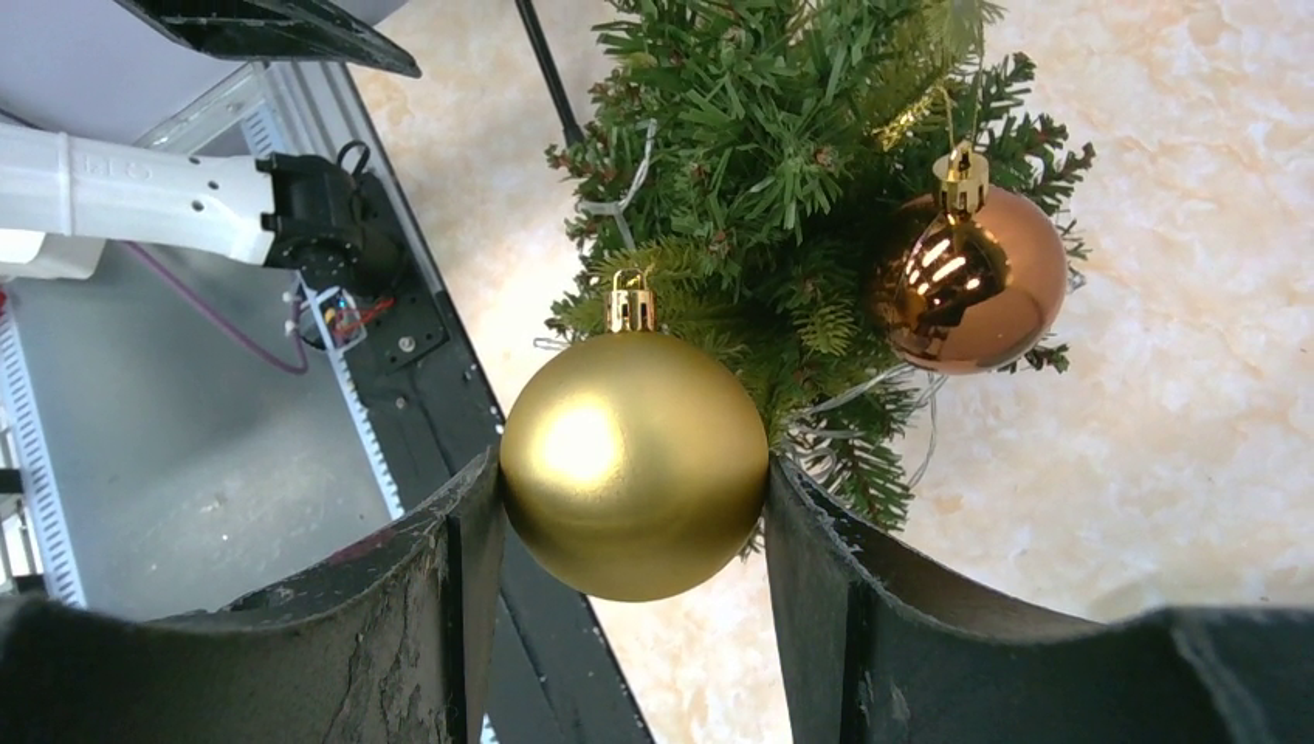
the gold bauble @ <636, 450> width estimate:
0.054m
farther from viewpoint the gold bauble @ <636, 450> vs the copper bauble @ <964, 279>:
the copper bauble
